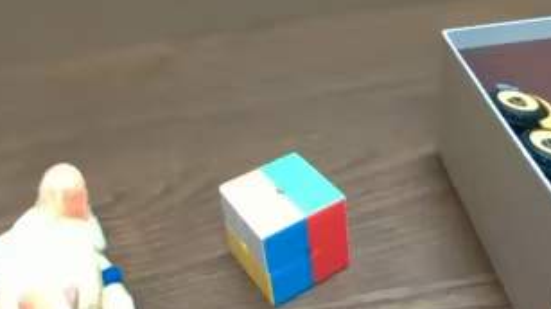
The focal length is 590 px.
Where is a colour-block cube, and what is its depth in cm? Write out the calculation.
Position in the image: (284, 205)
Endpoints: (260, 170), (317, 282)
Size in pixels = sqrt((317 - 260)**2 + (282 - 170)**2) = 126 px
Physical size ~ 6.5 cm
Distance = focal length * physical size / size in pixels = 590 * 6.5 / 126 = 30.4 cm
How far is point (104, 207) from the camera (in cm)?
38.0
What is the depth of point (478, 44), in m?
0.36
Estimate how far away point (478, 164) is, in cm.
30.9
